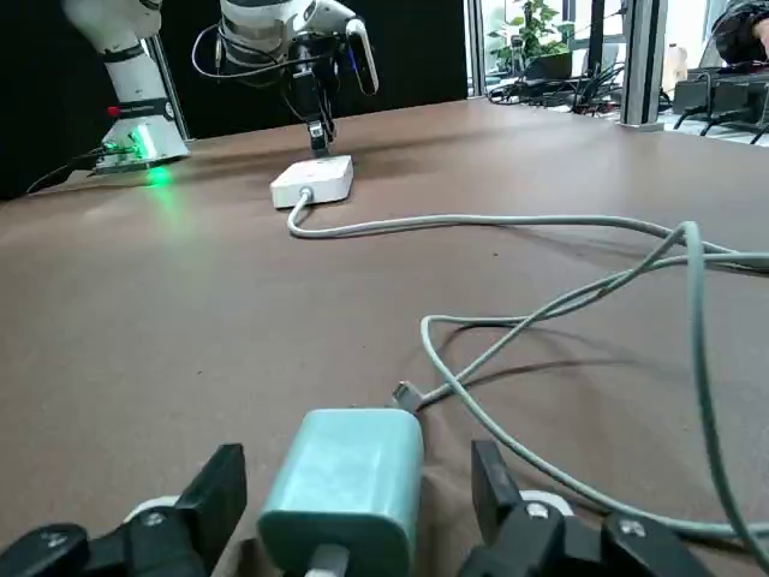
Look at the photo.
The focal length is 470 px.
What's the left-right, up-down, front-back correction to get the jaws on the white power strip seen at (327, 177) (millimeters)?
Along the gripper's own axes, the white power strip seen at (327, 177) is offset from the fingertips by 61 mm to the left, 140 mm up and 399 mm forward.
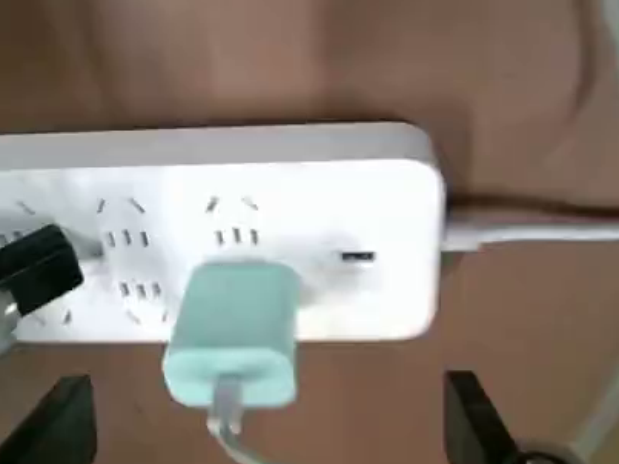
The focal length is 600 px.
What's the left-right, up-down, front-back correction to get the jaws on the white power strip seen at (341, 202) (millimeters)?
Along the gripper's own axes, the white power strip seen at (341, 202) is offset from the fingertips by 20 mm to the right, 38 mm up and 54 mm forward.
